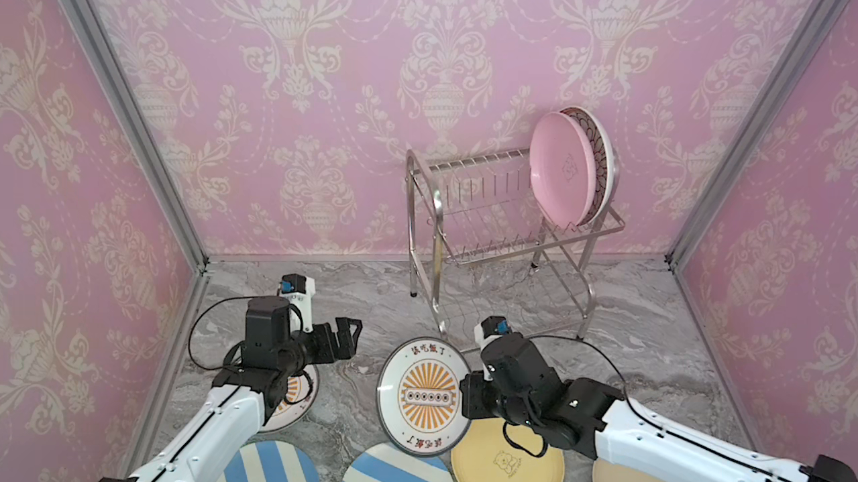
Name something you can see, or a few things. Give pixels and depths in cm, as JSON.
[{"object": "white floral plate, orange rim", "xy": [604, 151], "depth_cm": 76.7}, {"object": "pink plate with bear", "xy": [554, 157], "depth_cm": 88.9}]
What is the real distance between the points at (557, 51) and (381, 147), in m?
0.38
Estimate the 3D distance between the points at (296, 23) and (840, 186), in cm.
93.2
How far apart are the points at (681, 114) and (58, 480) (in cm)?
128.7
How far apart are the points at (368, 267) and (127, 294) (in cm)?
51.9
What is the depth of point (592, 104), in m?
0.96
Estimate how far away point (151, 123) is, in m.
0.99
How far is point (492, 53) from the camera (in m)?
0.89
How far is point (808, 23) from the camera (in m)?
0.82
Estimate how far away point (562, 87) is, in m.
0.94
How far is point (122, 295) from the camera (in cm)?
96.6
